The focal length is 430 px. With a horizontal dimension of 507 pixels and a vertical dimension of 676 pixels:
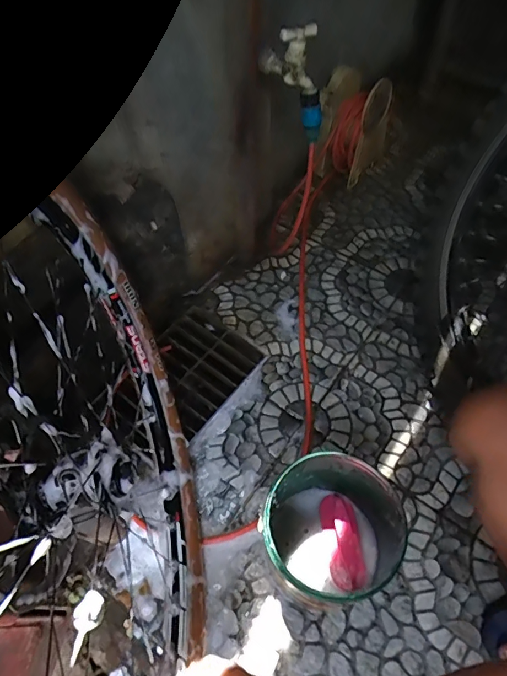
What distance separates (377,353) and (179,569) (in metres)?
0.531

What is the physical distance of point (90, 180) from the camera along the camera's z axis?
0.684m

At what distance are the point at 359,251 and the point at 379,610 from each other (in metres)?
0.730

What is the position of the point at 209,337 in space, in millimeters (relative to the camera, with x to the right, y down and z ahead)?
(-92, -2, 909)

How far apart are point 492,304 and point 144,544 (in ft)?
2.644

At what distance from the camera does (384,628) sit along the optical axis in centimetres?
61.4

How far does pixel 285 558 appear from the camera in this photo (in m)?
0.658

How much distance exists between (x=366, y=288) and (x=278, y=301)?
0.653ft

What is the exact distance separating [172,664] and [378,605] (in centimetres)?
30.2

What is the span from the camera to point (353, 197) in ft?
3.771

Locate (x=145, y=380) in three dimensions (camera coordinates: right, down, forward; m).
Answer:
(-0.166, 0.065, 0.666)

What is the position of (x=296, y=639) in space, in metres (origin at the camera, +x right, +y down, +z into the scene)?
(0.060, 0.423, 0.609)

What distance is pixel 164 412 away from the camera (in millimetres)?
689

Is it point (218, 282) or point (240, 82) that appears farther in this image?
point (218, 282)

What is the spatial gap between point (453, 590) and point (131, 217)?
76.2 centimetres

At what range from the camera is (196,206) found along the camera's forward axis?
82.2 centimetres

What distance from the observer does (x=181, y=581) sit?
0.585 metres

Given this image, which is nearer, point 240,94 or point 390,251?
point 240,94

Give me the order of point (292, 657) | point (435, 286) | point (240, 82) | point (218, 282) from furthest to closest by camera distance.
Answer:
point (218, 282)
point (435, 286)
point (240, 82)
point (292, 657)

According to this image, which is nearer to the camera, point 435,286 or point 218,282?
point 435,286

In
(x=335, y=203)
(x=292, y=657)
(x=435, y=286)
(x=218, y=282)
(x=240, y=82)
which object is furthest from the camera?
(x=335, y=203)

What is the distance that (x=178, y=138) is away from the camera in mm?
706

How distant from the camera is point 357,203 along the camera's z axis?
1.135 meters
